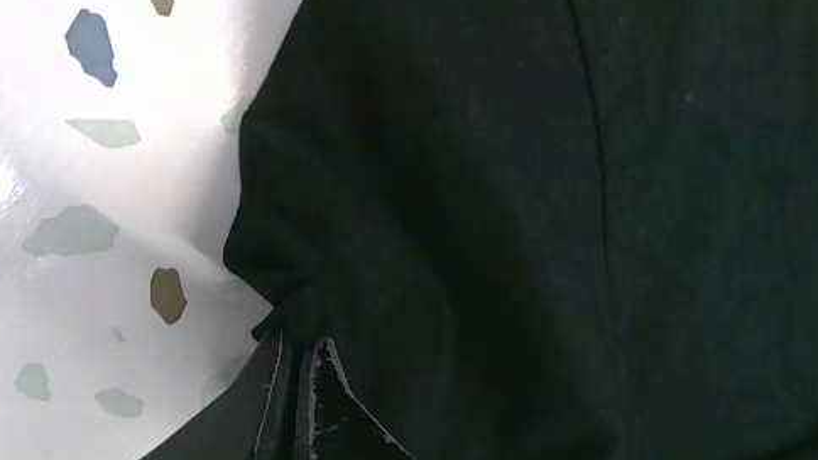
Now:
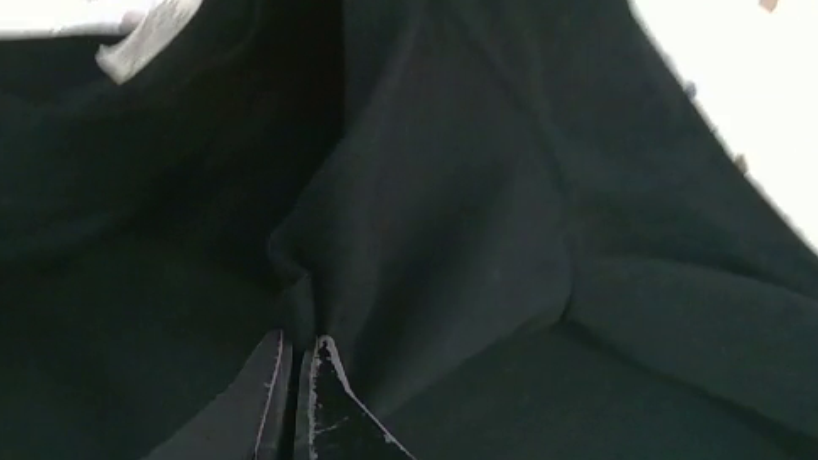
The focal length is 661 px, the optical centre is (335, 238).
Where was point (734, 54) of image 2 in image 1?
out of view
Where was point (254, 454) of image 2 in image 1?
on the gripper
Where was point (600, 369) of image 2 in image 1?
out of view
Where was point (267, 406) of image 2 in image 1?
on the gripper
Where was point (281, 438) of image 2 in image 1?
on the gripper
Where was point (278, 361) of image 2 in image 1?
on the gripper
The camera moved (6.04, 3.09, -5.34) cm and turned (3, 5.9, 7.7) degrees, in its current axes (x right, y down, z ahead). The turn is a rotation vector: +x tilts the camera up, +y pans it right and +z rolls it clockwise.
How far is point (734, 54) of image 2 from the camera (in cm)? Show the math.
In image 1: out of view, so can't triangulate
Estimated depth ≈ 32.2 cm
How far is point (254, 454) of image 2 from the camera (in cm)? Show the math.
In image 1: it moves with the camera, so can't triangulate
Estimated depth ≈ 8.1 cm
